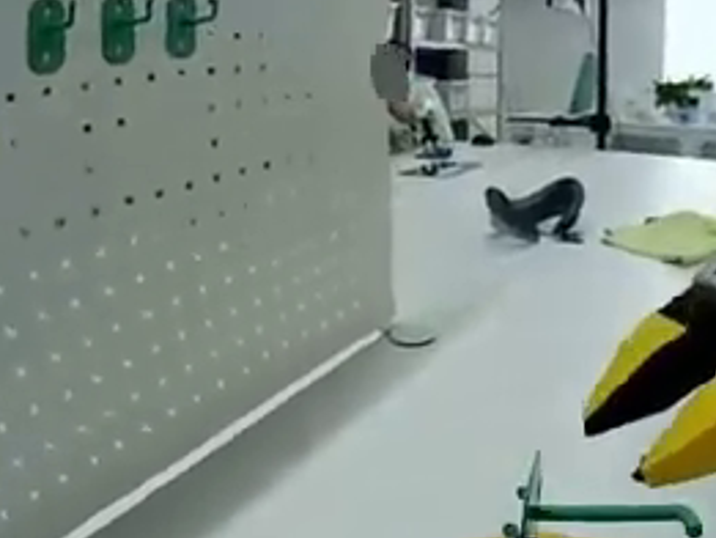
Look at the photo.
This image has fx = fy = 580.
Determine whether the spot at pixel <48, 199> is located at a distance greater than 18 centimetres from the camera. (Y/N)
Y.
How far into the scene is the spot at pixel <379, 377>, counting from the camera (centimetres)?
53.8 centimetres.
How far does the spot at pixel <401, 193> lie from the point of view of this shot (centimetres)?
131.9 centimetres.
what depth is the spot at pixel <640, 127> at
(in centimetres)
297.5 centimetres.
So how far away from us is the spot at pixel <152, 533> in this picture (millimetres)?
355 millimetres.
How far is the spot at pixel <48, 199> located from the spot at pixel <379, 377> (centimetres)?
33.7 centimetres.
